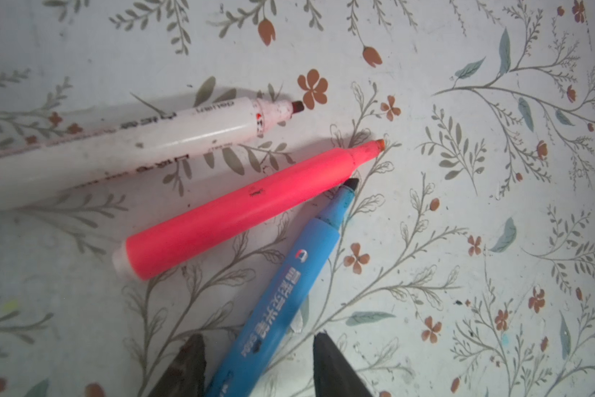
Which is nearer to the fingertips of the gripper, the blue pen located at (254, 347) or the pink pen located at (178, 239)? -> blue pen
